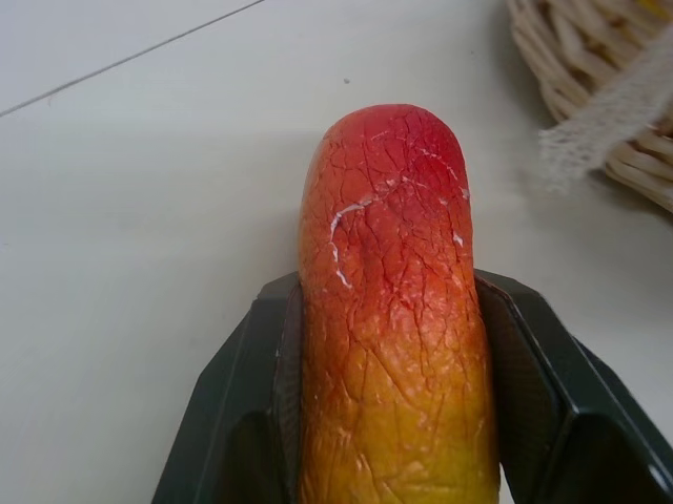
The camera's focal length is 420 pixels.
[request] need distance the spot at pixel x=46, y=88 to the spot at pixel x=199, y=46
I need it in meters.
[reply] Roughly 0.057m.
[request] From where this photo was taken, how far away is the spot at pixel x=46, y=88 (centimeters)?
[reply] Roughly 14.7cm.
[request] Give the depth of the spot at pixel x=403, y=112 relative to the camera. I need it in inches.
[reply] 3.7in or so.
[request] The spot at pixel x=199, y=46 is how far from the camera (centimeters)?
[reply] Maybe 16.5cm.
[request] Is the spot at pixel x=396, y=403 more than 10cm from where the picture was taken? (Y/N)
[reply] N
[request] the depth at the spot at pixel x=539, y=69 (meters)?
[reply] About 0.151m from the camera.
